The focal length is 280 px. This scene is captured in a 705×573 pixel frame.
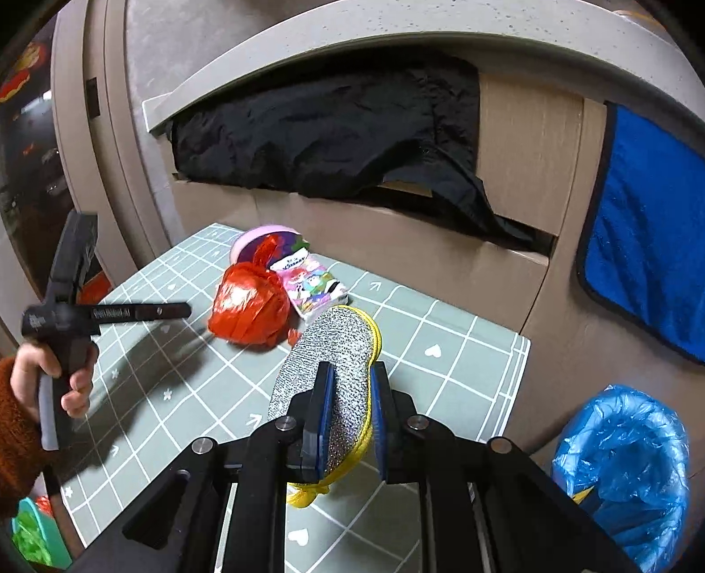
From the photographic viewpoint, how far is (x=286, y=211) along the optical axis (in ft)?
1.314

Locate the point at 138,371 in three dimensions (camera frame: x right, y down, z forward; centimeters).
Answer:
(-25.6, 9.8, 24.2)

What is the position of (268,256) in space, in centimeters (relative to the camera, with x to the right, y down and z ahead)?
(-9.1, -3.3, 28.5)

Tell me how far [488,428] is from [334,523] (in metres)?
0.140

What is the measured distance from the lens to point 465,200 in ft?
0.679

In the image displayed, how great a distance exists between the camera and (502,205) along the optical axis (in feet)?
0.684

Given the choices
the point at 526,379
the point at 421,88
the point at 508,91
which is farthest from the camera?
the point at 526,379

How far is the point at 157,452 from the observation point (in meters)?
0.170

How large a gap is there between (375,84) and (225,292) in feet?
0.808

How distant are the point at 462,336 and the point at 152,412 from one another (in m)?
0.326

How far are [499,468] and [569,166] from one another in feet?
0.712

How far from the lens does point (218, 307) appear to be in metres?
0.236

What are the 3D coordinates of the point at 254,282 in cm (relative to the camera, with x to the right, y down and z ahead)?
(-9.4, -0.4, 25.2)

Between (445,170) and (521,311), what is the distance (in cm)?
16.0

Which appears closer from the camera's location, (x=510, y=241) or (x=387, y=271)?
(x=510, y=241)

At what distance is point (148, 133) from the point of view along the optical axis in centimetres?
54.6

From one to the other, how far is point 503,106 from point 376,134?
0.123 m

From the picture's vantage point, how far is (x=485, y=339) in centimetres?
24.3

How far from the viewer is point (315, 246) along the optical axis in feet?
1.305

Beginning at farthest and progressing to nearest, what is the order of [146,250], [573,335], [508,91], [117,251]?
[146,250] > [117,251] > [573,335] > [508,91]

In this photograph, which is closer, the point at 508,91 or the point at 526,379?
the point at 508,91

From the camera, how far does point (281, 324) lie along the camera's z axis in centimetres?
26.5

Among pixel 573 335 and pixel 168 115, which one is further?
pixel 168 115
